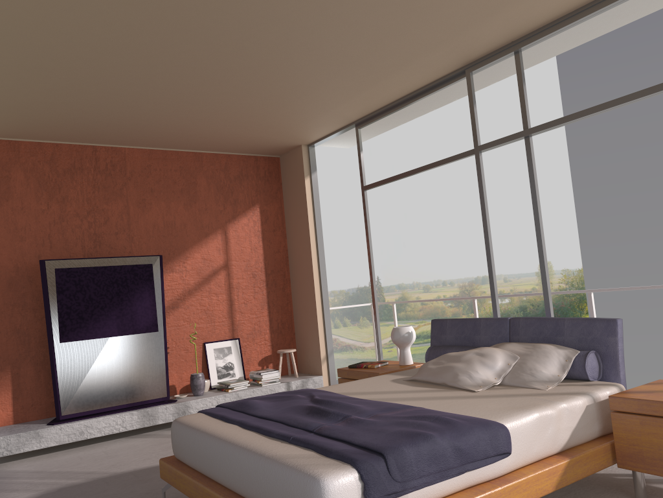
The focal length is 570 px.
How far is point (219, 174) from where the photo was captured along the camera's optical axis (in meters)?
7.21

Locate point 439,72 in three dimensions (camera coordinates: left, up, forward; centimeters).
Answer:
(-98, 160, 520)

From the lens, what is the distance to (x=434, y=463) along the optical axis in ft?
8.14

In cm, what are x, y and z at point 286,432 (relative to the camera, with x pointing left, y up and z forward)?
(23, -93, 292)

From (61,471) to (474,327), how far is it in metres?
3.62

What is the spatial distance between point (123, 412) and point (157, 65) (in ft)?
11.2

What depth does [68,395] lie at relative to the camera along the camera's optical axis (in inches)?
218

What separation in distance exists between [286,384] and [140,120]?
3343 millimetres

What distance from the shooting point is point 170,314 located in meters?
6.66

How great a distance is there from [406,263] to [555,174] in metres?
7.05

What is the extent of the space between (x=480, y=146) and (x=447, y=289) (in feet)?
62.6

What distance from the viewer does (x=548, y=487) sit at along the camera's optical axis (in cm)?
284

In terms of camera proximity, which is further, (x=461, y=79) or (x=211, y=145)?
(x=211, y=145)

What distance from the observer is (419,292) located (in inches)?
933

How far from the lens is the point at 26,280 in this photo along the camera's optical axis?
5874mm

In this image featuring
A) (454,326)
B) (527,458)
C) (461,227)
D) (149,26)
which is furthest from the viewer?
(461,227)

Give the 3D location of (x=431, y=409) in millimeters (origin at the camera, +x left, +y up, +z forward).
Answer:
(-555, -889, 3186)

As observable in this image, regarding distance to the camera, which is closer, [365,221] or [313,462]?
[313,462]

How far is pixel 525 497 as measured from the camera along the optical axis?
2.73 meters

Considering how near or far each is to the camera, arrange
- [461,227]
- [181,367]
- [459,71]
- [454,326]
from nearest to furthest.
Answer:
[454,326]
[459,71]
[181,367]
[461,227]

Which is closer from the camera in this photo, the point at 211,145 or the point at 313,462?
the point at 313,462

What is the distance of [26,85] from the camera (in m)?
4.64

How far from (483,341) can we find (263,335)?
3504 millimetres
